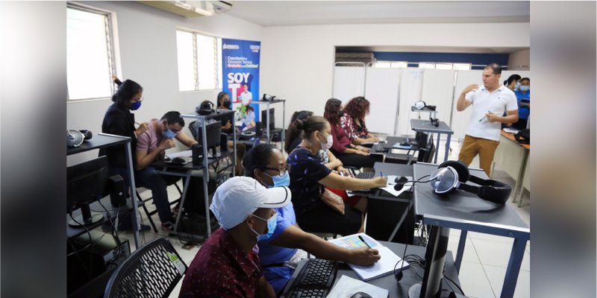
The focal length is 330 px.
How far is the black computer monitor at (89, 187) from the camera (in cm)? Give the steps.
Edge pixels: (87, 161), (87, 225)
Actual size ~ 35.8 cm
Size in pixels = 225 - 161 = 64 px
Depth = focal length * actual size / size in pixels = 330 * 35.8 / 64 = 184.6 cm
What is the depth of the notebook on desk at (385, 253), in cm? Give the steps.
Edge pixels: (328, 240), (409, 265)
Actual size ~ 37.1 cm
Size in pixels = sqrt((409 - 328)**2 + (265 - 240)**2) = 85 px
Depth = focal length * actual size / size in pixels = 330 * 37.1 / 85 = 144.0 cm
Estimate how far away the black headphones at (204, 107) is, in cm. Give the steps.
Edge pixels: (195, 110), (214, 110)
Actual size ~ 17.3 cm
Size in pixels = 214 - 195 = 19 px
Depth = focal length * actual size / size in pixels = 330 * 17.3 / 19 = 300.5 cm
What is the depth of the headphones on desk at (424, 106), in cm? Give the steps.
Edge pixels: (413, 105), (436, 106)
Actual size ~ 24.4 cm
Size in pixels = sqrt((436 - 413)**2 + (106 - 105)**2) = 23 px
Depth = focal length * actual size / size in pixels = 330 * 24.4 / 23 = 350.1 cm
